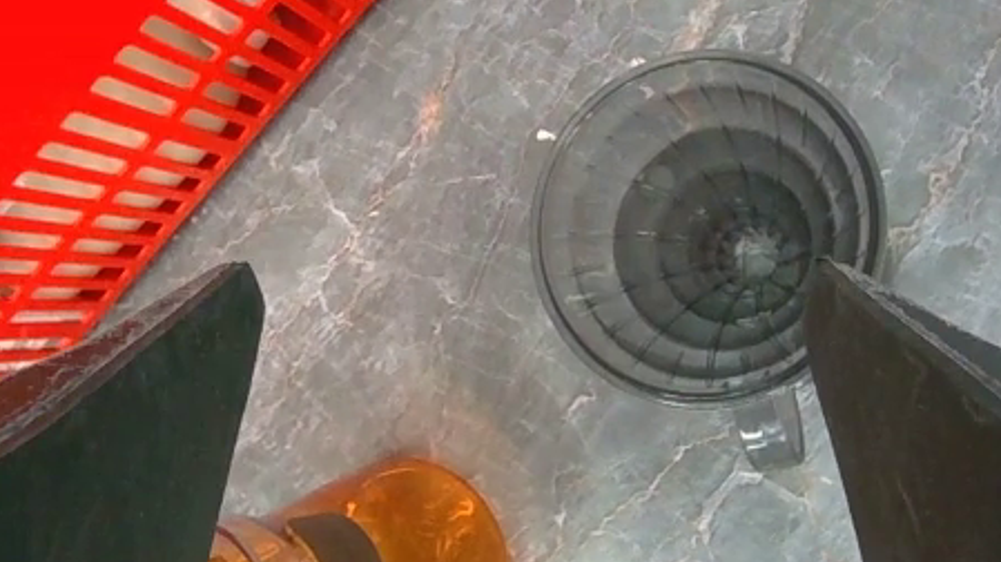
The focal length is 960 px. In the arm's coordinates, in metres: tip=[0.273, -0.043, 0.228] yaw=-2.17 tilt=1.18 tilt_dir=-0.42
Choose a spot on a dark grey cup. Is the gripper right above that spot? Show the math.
Dark grey cup: at (703, 221)
Going straight down, the gripper lands at: (781, 361)
Gap right in the image ~ -0.022 m
Gap up in the image ~ 0.049 m
Image right, in the arm's axes = (cos(yaw), sin(yaw)) = (cos(-2.17), sin(-2.17)) = (-0.564, -0.826)
Image up, in the arm's axes = (-sin(yaw), cos(yaw)) = (0.826, -0.564)
Move = gap right * image right + gap up * image up = -0.022 * (-0.564, -0.826) + 0.049 * (0.826, -0.564) = (0.053, -0.009) m
Target = tip + move = (0.273, -0.043) + (0.053, -0.009) = (0.326, -0.052) m
Distance to move = sqrt(0.053**2 + (-0.009)**2) = 0.054 m
Lined up (within 0.02 m)? 0.054 >= 0.02, so no
